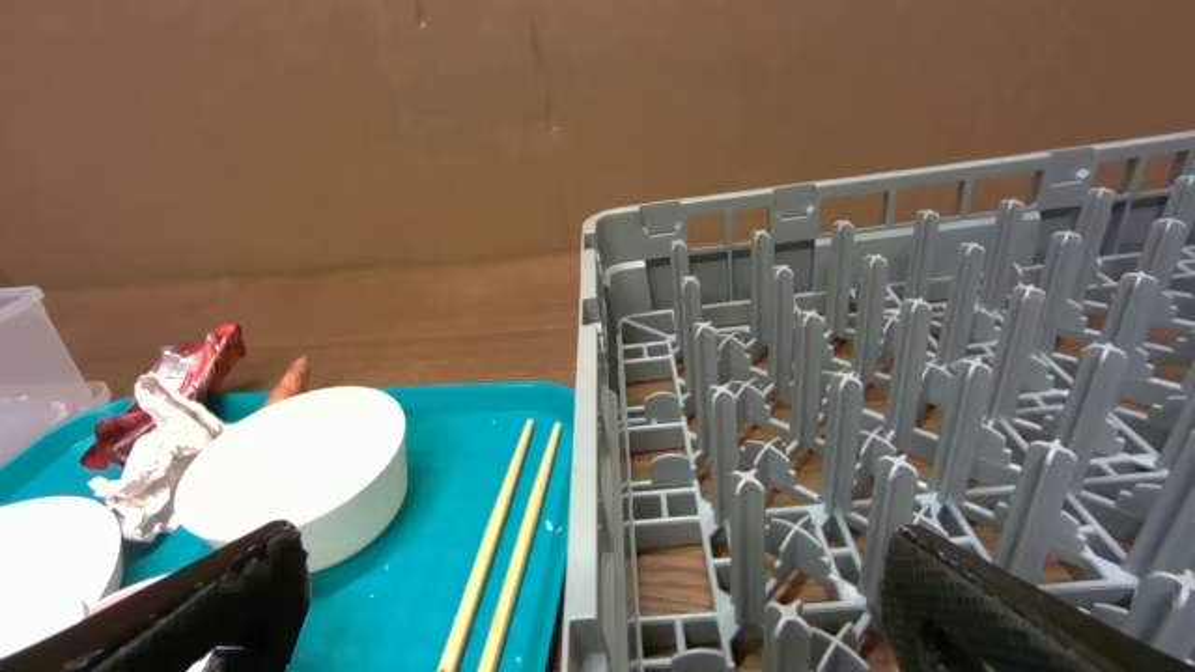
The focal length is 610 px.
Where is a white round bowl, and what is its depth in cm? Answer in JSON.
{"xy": [305, 465], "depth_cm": 34.1}
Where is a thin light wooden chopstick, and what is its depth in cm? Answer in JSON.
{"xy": [458, 635], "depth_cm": 26.7}
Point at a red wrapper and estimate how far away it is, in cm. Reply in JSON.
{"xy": [193, 366], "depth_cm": 45.5}
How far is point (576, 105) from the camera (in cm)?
55.5
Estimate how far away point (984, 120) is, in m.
0.515
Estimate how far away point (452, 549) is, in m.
0.315
